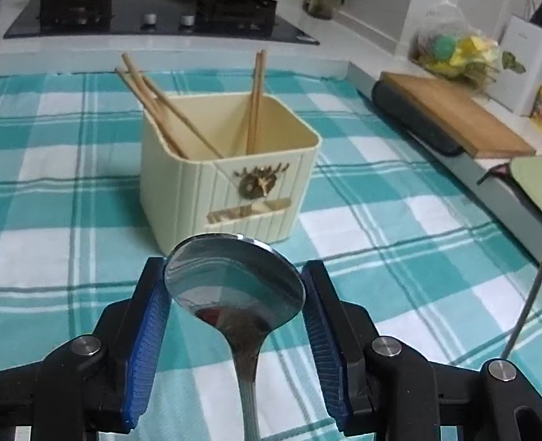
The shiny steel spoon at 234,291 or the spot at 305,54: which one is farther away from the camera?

The spot at 305,54.

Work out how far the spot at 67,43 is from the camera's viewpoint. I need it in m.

0.637 m.

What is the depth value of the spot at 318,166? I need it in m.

0.588 m.

